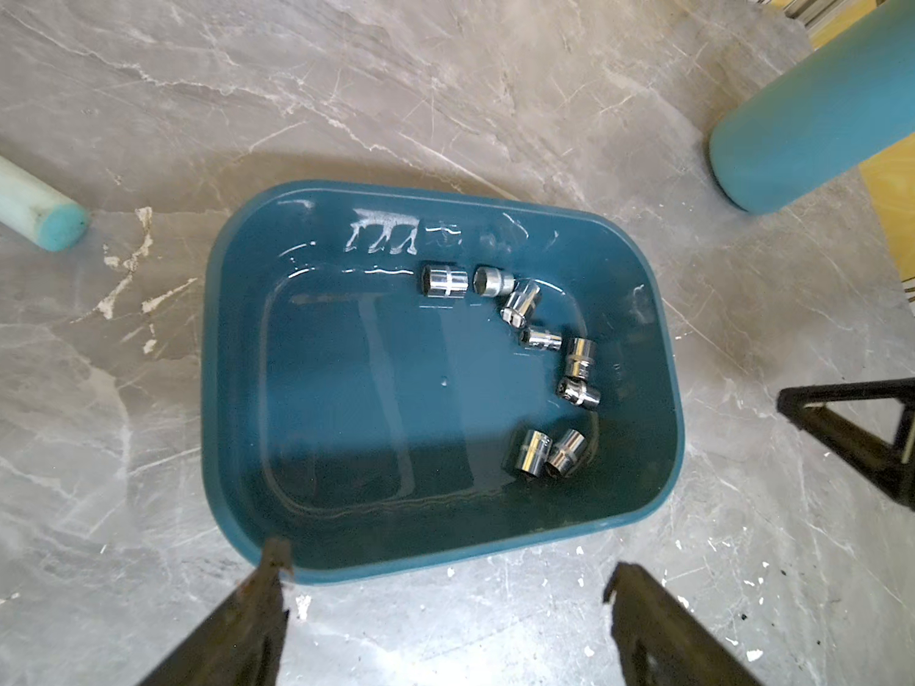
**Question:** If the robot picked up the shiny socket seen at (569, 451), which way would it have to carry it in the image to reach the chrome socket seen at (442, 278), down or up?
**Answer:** up

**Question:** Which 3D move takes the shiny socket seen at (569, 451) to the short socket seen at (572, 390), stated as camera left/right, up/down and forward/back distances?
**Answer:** 7 mm to the right; 35 mm up; 16 mm forward

